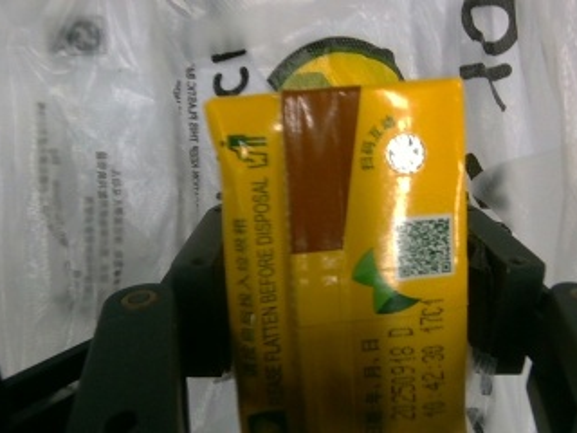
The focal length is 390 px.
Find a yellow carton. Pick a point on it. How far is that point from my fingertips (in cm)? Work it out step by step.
Where the fingertips would meet: at (349, 239), depth ≈ 11.2 cm
Yellow carton: at (341, 157), depth ≈ 6.6 cm
Ahead = object depth - fingertip depth = 6.6 - 11.2 = -4.6 cm
Right of the fingertips ≈ -0.5 cm
Down from the fingertips ≈ -1.6 cm
Distance = √(ahead² + right² + down²) = √((-4.6)² + (-0.5)² + (-1.6)²) = 4.9 cm
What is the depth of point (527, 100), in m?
0.165
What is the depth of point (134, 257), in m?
0.158
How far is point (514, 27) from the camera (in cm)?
15.9
